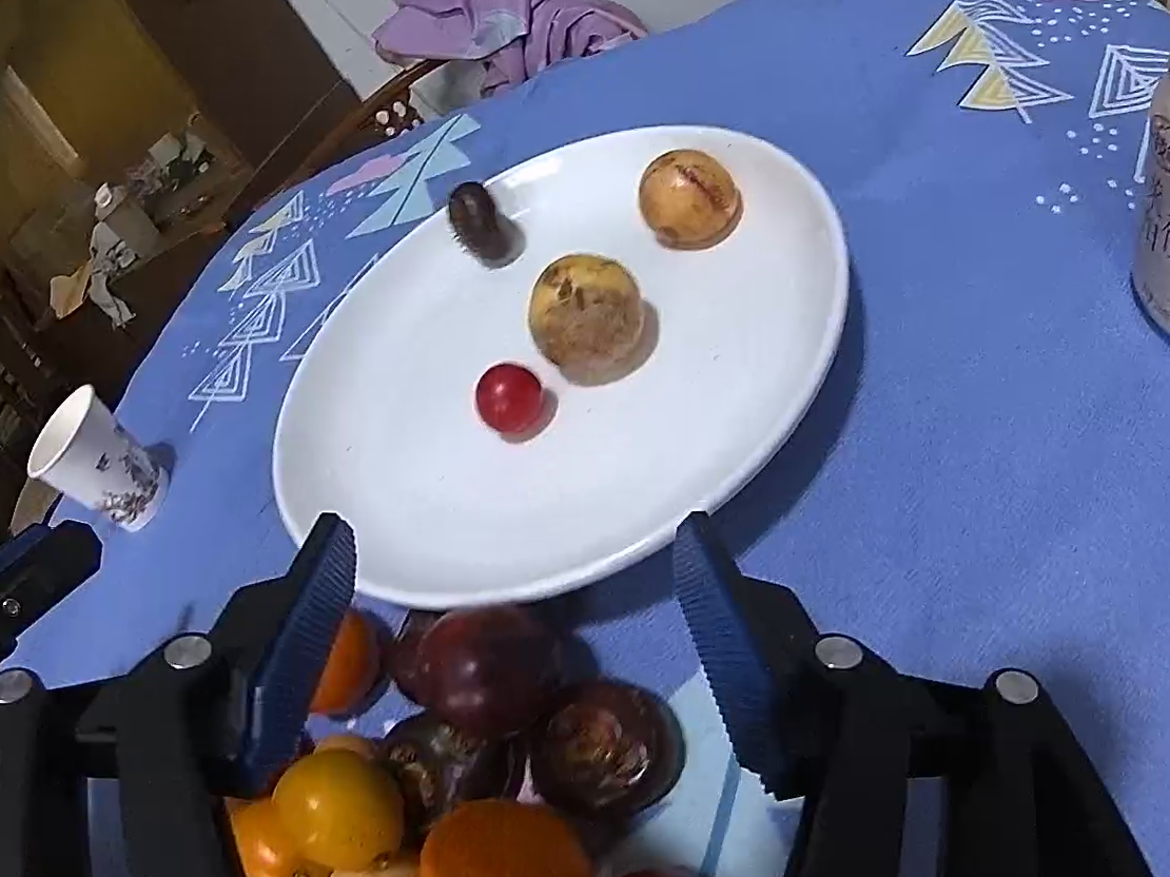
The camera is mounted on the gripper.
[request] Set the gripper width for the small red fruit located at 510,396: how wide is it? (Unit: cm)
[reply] 2.5 cm
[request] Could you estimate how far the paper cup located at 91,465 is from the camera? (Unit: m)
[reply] 0.337 m
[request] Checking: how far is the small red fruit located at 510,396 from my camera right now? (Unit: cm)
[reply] 24.0 cm
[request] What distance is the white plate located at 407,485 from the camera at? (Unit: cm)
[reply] 26.6 cm
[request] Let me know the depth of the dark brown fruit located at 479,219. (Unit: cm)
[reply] 32.7 cm
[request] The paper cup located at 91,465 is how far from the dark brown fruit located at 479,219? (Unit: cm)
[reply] 28.1 cm
